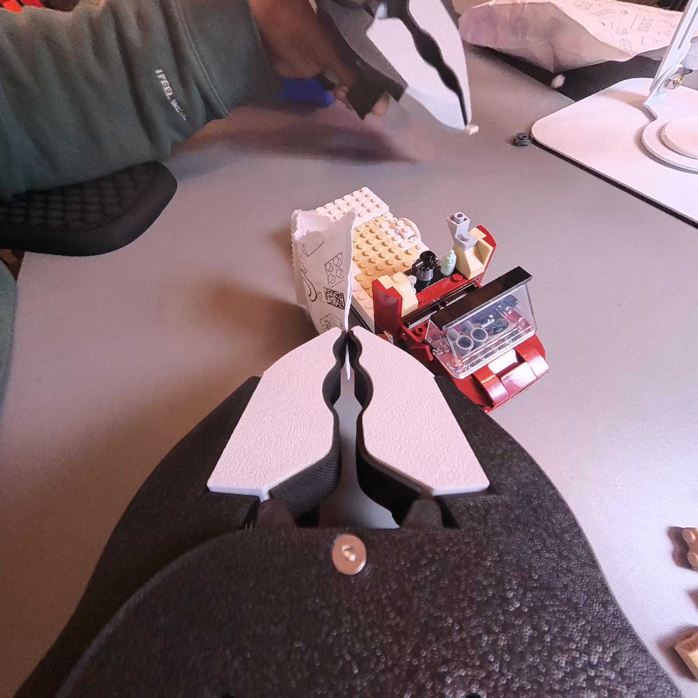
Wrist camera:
| closer: the torn white paper bag located at (x=325, y=272) or point (x=415, y=3) | torn white paper bag located at (x=325, y=272) |
| point (x=619, y=490) observed depth (centimetres) | 13.7 |
| depth at point (x=63, y=7) (centimetres) | 93.1 |
| point (x=549, y=324) camera distance (centimetres) | 18.2 |
| point (x=530, y=171) camera range (centimetres) | 25.6 |
